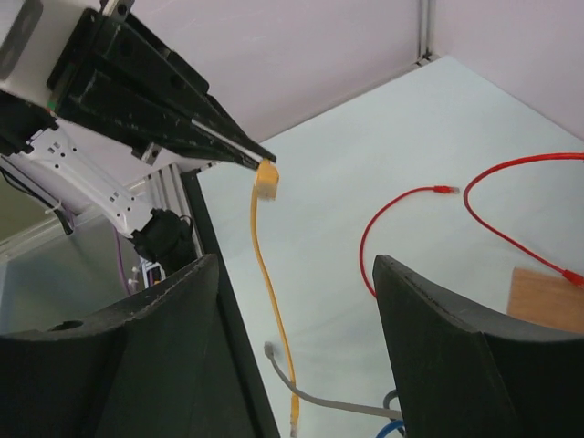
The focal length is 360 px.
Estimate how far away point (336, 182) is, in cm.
76.8
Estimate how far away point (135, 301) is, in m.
0.10
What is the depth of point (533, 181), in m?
0.65
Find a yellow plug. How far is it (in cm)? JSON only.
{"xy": [266, 173], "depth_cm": 24.5}
